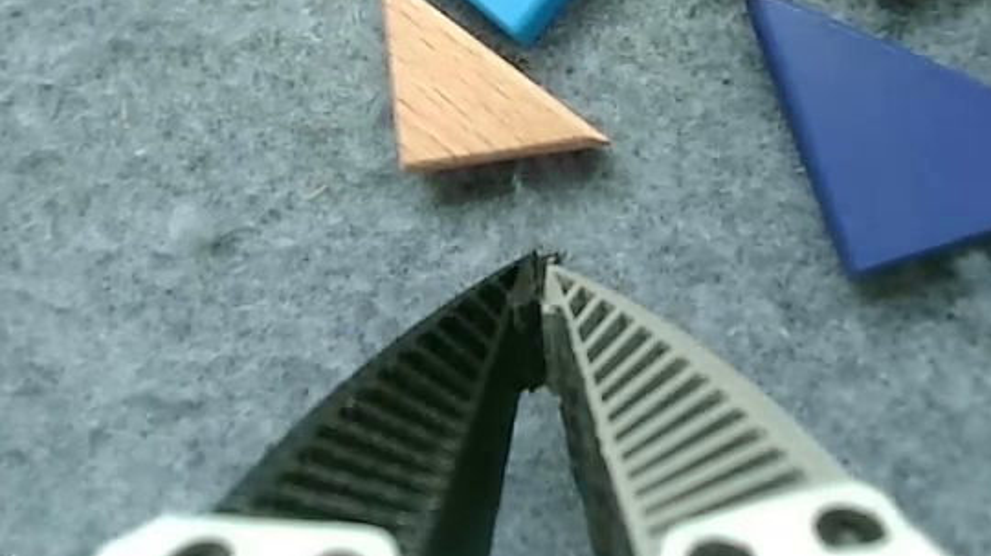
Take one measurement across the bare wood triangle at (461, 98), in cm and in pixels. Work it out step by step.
Actual span ≈ 2.3 cm
Endpoints: (410, 168), (495, 54)
Span in the image = sqrt((495 - 410)^2 + (168 - 54)^2) = 142 px
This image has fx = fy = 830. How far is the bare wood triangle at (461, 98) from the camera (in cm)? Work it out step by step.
Depth = focal length * actual span / span in the image = 830 * 2.3 / 142 = 13.4 cm
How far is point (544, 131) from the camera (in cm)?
13.2
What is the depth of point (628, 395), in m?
0.095
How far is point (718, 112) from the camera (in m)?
0.137
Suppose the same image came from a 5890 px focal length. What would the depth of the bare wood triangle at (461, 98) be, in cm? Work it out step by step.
Depth = focal length * actual span / span in the image = 5890 * 2.3 / 142 = 95.4 cm
